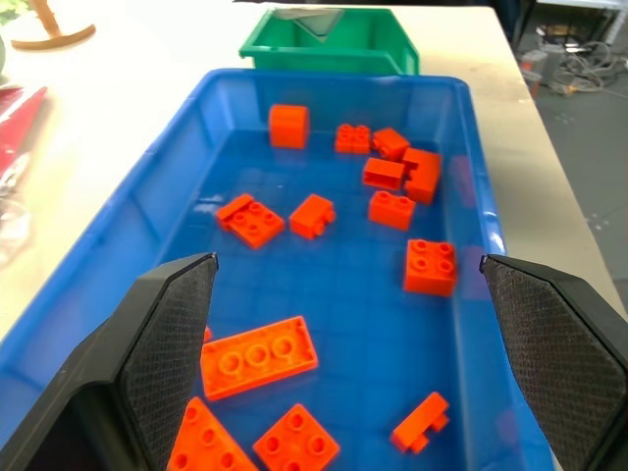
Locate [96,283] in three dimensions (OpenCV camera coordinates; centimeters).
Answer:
(-12.1, 2.6, 21.5)

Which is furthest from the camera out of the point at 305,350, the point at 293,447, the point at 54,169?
the point at 54,169

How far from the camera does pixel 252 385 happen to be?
0.205 metres

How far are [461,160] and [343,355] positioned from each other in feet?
0.521

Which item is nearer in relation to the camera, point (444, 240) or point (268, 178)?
point (444, 240)

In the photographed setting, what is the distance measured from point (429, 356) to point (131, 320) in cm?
18.9

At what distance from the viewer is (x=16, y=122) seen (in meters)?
0.388

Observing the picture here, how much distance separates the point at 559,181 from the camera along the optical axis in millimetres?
331

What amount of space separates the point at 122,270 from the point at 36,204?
0.522ft

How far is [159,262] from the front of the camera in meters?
0.270

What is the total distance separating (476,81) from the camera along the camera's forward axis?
46.5cm

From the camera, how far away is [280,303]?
0.246 metres

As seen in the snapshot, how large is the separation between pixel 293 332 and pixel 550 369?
0.162 meters

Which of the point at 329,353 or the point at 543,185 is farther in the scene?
the point at 543,185

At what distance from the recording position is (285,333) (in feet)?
0.723

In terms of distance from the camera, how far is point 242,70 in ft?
1.153

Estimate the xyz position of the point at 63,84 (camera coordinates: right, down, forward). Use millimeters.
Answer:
(-320, -197, 488)
